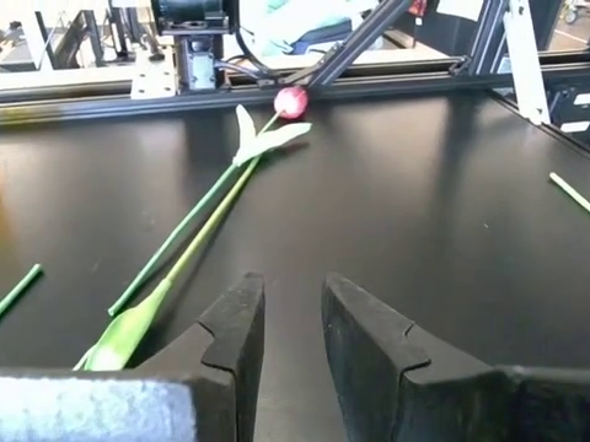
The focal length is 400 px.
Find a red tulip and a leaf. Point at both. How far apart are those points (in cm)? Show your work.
Red tulip: pixel (291, 96), depth ~ 43.6 cm
Leaf: pixel (112, 351), depth ~ 19.7 cm
Gap in the image plane ~ 23.0 cm
Depth gap = 43.6 - 19.7 = 23.9 cm
Straight-line distance = sqrt(gap in the image plane**2 + depth gap**2) = sqrt(23.0**2 + 23.9**2) = 33.2 cm
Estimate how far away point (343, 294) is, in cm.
8.9
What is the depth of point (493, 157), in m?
0.383
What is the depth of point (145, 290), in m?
0.256
